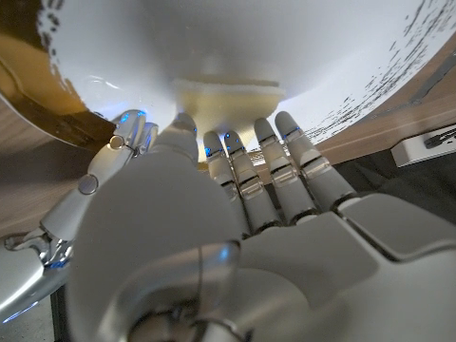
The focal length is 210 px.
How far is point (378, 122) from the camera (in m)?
0.31
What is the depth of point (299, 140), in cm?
11.8
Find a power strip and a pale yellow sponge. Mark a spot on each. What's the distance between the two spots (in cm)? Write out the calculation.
Power strip: pixel (441, 142), depth ~ 40.5 cm
Pale yellow sponge: pixel (227, 93), depth ~ 13.7 cm
Difference in the image plane ~ 39.2 cm
Depth difference = 40.5 - 13.7 = 26.8 cm
Straight-line distance = sqrt(difference in the image plane**2 + depth difference**2) = sqrt(39.2**2 + 26.8**2) = 47.5 cm
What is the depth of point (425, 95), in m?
0.26
